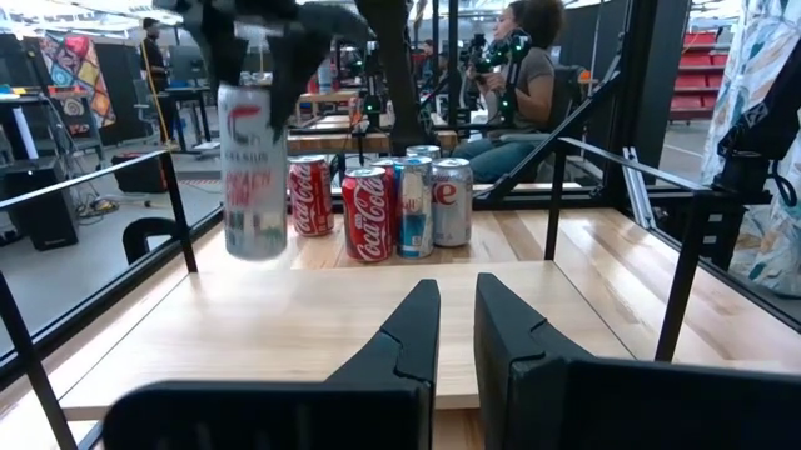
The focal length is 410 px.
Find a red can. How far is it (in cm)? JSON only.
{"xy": [309, 175], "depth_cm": 62.3}
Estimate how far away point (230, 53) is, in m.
0.355
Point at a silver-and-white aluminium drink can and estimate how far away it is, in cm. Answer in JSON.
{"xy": [254, 151], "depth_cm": 35.1}
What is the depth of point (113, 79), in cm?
428.1
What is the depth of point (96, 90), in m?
4.185
